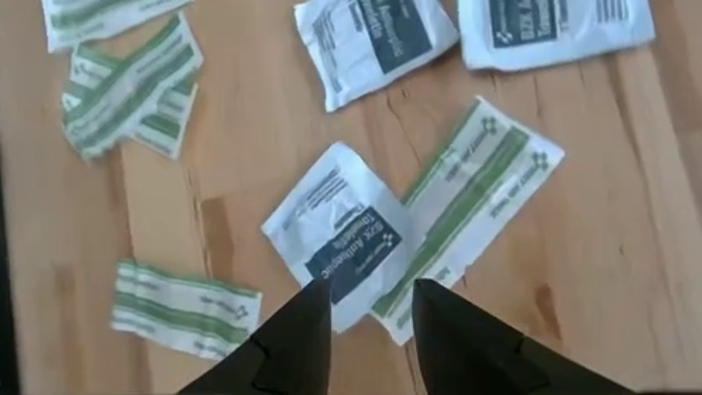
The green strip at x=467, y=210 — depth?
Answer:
about 15.7 centimeters
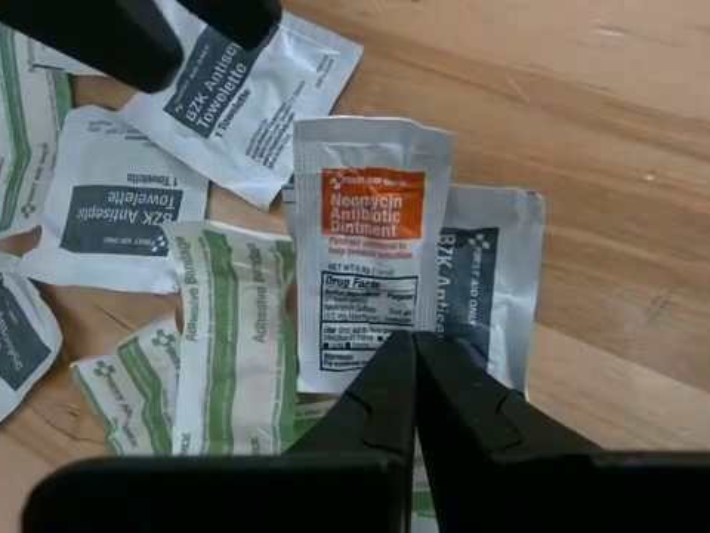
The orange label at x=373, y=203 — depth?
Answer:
about 10.0 centimeters
